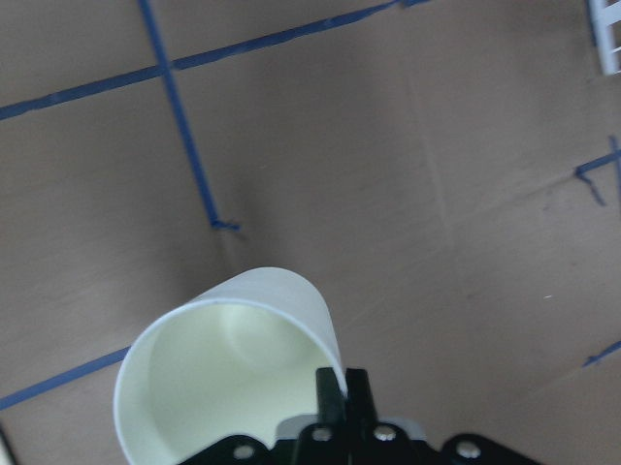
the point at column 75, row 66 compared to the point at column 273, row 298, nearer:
The point at column 273, row 298.
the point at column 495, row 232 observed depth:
21 inches.
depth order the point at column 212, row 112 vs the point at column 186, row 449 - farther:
The point at column 212, row 112.
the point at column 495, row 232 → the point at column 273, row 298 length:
17 inches.
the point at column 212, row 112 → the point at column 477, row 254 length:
13 inches.
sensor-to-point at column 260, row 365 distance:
9 inches.
